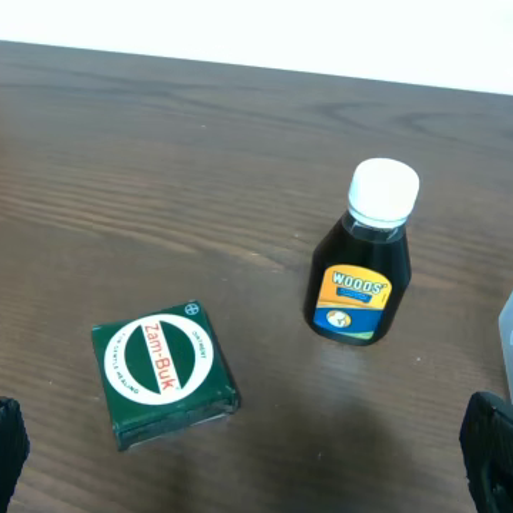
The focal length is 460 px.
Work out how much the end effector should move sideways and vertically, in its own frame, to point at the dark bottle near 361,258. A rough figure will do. right 7 centimeters; down 3 centimeters
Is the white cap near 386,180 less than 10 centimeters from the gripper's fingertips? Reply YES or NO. NO
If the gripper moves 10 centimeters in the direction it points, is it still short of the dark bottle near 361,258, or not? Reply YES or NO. YES
